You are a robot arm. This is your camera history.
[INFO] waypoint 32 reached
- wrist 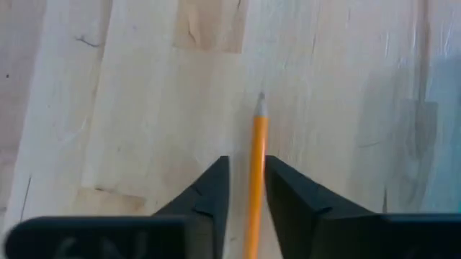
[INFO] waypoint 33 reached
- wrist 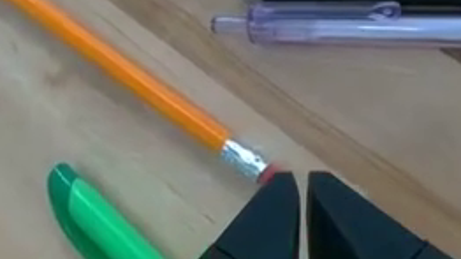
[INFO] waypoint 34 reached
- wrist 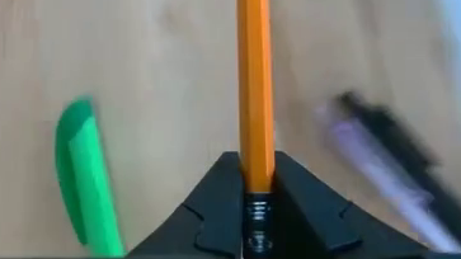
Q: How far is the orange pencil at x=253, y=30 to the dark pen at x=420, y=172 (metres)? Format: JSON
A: {"answer_m": 0.099}
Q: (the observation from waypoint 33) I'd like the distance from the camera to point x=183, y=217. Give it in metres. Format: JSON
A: {"answer_m": 0.177}
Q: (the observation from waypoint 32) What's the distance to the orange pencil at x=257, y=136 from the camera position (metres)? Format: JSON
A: {"answer_m": 0.127}
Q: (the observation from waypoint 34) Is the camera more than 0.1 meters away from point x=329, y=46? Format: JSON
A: {"answer": true}
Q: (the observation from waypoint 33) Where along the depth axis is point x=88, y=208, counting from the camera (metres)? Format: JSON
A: {"answer_m": 0.182}
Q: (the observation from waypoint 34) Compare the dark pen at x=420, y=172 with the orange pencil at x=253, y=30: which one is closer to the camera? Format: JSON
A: {"answer": "orange pencil"}
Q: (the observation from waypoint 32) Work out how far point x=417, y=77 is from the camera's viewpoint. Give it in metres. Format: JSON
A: {"answer_m": 0.124}
